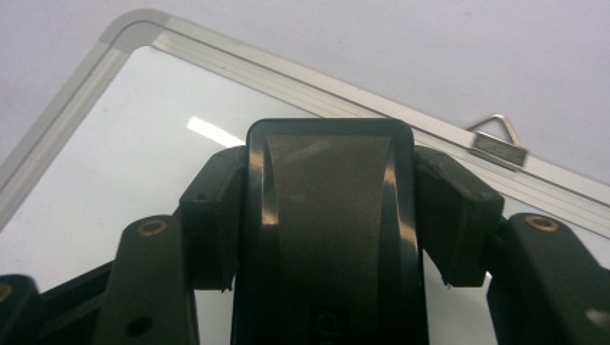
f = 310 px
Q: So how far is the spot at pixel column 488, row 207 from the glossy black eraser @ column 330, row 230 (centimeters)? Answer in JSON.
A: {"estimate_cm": 3.6}
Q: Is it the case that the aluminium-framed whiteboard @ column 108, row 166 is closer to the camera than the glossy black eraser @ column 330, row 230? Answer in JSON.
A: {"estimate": false}
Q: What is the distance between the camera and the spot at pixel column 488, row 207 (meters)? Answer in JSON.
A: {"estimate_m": 0.067}
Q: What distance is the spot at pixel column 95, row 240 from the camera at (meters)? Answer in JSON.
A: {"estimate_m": 0.118}
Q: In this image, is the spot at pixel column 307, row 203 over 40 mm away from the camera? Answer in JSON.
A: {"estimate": true}
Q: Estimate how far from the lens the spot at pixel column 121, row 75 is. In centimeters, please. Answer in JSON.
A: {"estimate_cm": 13.6}
